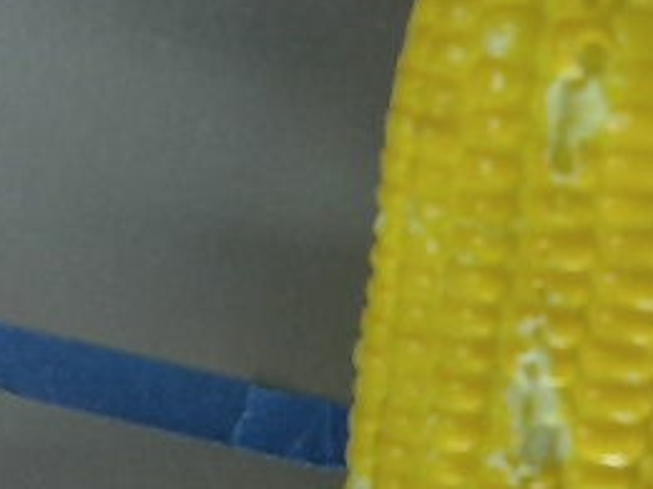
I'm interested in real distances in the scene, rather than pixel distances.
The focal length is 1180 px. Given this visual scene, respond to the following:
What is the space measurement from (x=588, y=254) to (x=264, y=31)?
71 millimetres

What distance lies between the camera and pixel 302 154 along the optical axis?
17.1cm

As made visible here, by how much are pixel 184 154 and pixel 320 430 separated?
0.04 m

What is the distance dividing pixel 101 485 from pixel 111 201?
0.140ft

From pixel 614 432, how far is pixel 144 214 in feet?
0.28

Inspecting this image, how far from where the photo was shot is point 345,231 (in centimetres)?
17.2

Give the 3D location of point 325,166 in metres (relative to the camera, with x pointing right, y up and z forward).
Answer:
(0.000, 0.011, 0.171)

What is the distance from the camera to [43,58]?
175 mm

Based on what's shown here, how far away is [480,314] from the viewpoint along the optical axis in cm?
12.1

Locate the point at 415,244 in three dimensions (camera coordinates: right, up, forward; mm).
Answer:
(9, 0, 125)

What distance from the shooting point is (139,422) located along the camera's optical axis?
181mm

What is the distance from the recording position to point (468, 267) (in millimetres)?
121

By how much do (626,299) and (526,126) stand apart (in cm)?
2.0

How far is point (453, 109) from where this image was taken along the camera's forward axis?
4.72 inches

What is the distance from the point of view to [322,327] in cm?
17.4

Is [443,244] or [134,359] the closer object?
[443,244]

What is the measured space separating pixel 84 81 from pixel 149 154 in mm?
14

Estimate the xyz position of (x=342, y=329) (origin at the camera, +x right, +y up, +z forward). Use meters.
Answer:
(0.003, -0.012, 0.173)

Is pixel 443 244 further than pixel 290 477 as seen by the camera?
No

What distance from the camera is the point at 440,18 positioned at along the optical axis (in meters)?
0.12
